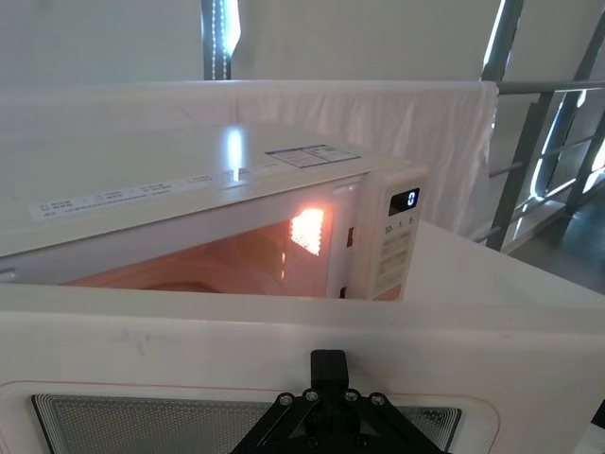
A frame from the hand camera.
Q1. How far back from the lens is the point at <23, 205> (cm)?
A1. 25.7 cm

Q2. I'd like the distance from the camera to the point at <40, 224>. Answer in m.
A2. 0.233 m

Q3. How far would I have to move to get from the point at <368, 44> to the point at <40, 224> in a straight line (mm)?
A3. 1073 mm

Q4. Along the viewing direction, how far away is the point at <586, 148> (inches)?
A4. 115.0 in

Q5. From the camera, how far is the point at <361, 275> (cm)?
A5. 42.8 cm

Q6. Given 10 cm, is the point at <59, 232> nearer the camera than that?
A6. Nope

